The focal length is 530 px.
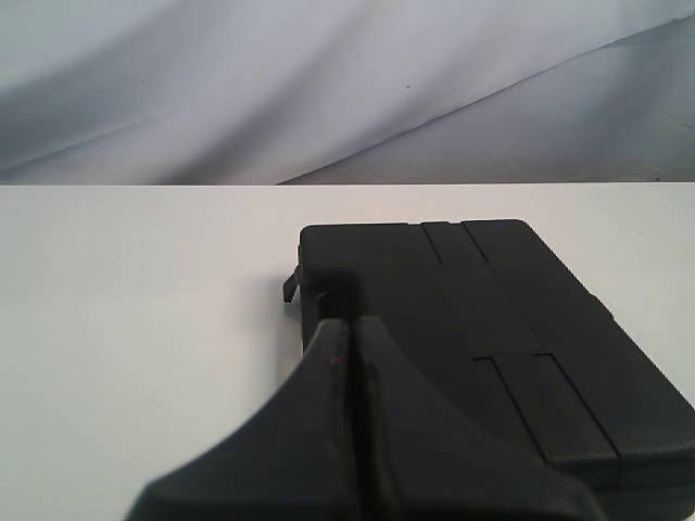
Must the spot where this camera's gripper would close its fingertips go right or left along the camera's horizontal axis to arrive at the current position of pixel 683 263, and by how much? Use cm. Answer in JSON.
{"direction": "right", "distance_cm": 33.3}

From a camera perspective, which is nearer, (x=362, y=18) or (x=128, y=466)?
(x=128, y=466)

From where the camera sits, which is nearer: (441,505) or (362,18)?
(441,505)

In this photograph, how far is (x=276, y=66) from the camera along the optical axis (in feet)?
2.864

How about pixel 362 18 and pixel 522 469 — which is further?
pixel 362 18

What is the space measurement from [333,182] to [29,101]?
512mm

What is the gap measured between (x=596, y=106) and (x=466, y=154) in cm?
24.0

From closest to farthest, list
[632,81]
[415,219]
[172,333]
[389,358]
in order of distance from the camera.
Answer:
[389,358] < [172,333] < [415,219] < [632,81]

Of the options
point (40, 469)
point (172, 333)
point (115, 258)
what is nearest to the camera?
point (40, 469)

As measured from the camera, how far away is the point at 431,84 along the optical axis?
91.2 centimetres

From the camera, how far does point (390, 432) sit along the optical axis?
0.233ft

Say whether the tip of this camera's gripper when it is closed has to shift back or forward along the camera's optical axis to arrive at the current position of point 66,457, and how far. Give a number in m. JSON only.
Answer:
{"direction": "forward", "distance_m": 0.211}

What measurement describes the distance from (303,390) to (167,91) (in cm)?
88.3

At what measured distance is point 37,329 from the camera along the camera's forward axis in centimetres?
43.6

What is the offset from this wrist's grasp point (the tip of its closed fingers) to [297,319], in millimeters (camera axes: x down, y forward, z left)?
(38, 331, 43)

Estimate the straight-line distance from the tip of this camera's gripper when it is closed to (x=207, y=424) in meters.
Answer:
0.268

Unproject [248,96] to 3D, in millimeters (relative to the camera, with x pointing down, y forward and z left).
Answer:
(-234, 892, 162)

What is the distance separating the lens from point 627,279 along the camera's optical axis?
1.671 ft

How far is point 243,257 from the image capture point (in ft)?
1.760

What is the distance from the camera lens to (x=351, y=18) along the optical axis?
85.0cm

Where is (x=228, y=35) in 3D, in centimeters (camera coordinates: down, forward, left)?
(-31.7, 84.6, 18.4)

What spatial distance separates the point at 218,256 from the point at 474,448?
493mm

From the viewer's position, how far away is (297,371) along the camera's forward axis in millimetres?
91

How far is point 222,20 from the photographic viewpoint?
2.740 ft

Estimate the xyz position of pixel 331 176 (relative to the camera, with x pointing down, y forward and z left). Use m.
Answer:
(-0.111, 0.984, 0.025)

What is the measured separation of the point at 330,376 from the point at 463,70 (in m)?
0.896

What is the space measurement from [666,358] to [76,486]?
41.7 cm
